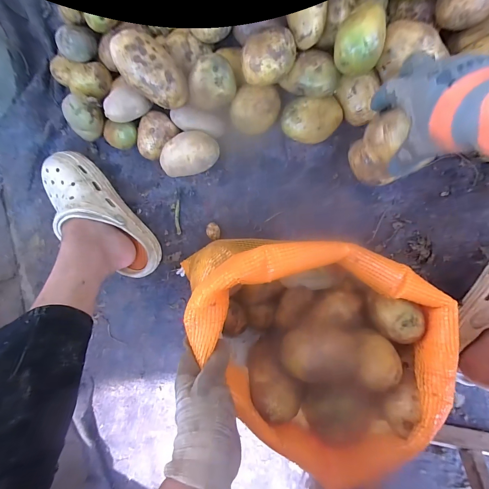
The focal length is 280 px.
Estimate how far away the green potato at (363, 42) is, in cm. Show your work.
Endpoints: (367, 0), (354, 75)
Physical span ≈ 9.5 cm
Apparent span = sqrt((367 - 354)^2 + (75 - 0)^2) = 76 px
Distance from the camera = focal length * physical span / apparent span = 280 * 9.5 / 76 = 35.0 cm
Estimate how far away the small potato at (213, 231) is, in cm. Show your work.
Endpoints: (212, 222), (212, 241)
Physical span ≈ 3.3 cm
Apparent span = 241 - 222 = 19 px
Distance from the camera = focal length * physical span / apparent span = 280 * 3.3 / 19 = 48.6 cm
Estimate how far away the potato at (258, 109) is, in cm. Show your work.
Endpoints: (229, 109), (280, 109)
Physical span ≈ 8.1 cm
Apparent span = 280 - 229 = 51 px
Distance from the camera = focal length * physical span / apparent span = 280 * 8.1 / 51 = 44.5 cm
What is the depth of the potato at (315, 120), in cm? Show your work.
Endpoints: (280, 119), (343, 119)
Physical span ≈ 9.8 cm
Apparent span = 343 - 280 = 63 px
Distance from the camera = focal length * physical span / apparent span = 280 * 9.8 / 63 = 43.6 cm
